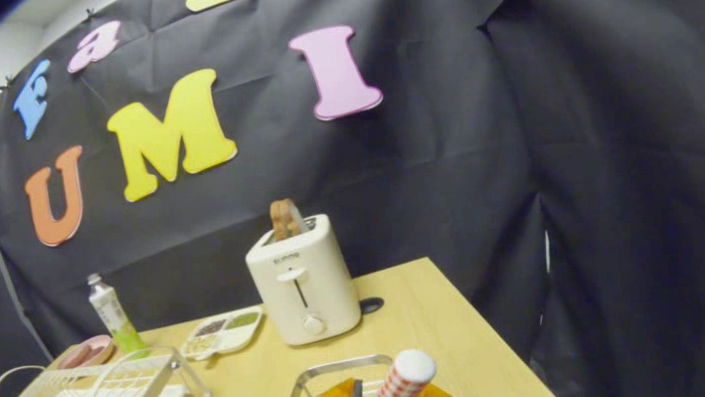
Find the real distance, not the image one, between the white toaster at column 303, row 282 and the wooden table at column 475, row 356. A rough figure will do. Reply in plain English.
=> 23 cm
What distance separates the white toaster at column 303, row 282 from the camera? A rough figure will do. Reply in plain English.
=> About 38 cm.
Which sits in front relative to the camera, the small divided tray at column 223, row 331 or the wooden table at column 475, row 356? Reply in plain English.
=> The wooden table is closest.
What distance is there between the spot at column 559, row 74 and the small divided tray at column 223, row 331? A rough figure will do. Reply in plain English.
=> About 85 cm.
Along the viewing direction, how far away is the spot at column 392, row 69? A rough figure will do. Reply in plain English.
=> That's 70 cm.
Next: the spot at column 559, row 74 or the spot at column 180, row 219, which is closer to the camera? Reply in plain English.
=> I'd say the spot at column 559, row 74.
